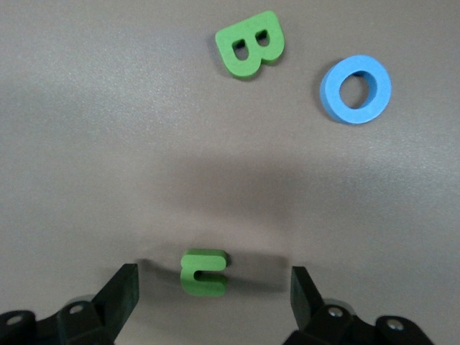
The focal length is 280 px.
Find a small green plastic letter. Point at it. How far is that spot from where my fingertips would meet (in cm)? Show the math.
Where the fingertips would meet: pixel (214, 280), depth ≈ 16.4 cm
Small green plastic letter: pixel (245, 32), depth ≈ 13.1 cm
Ahead = object depth - fingertip depth = 13.1 - 16.4 = -3.3 cm
Right of the fingertips ≈ 1.7 cm
Down from the fingertips ≈ -13.0 cm
Total distance = sqrt(ahead^2 + right^2 + down^2) = sqrt((-3.3)^2 + 1.7^2 + (-13.0)^2) = 13.5 cm
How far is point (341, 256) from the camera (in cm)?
15.3
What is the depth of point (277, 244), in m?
0.15
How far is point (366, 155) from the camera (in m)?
0.15
